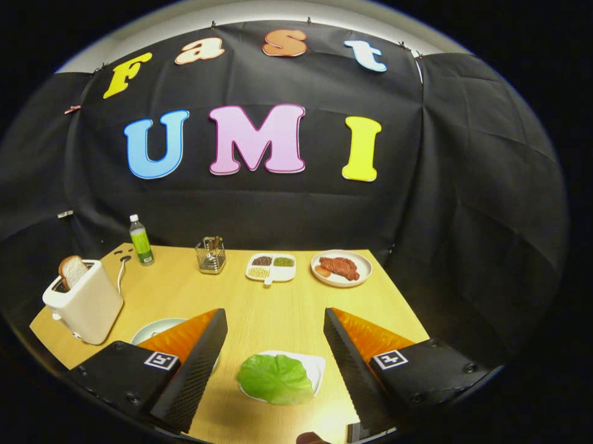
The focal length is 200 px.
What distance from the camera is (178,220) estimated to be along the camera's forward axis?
758 millimetres

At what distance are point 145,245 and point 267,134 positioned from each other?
653 millimetres

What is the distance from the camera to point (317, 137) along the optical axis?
71.1 centimetres

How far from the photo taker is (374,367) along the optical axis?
62 mm

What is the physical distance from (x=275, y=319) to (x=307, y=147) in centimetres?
66.6

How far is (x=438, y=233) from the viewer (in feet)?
2.508

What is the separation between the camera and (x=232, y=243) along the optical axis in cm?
81.4

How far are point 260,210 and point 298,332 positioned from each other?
0.539 metres

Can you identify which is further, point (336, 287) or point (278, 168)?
point (278, 168)

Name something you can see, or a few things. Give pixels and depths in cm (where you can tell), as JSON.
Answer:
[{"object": "lettuce leaf", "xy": [275, 378], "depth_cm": 23.1}, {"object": "toaster", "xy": [86, 300]}, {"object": "bread slice", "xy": [73, 270]}, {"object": "plate", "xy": [154, 328], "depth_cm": 30.5}]

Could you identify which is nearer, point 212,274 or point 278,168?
point 212,274

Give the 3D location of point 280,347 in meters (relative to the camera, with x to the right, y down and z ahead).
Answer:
(-0.026, 0.294, 0.338)

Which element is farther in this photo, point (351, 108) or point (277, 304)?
point (351, 108)

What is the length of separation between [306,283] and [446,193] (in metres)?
0.758

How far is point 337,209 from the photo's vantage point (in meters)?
0.822

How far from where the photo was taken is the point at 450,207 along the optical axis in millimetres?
711

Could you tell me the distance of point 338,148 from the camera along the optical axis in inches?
29.03

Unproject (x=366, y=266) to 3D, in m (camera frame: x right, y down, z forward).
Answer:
(0.232, 0.165, 0.621)
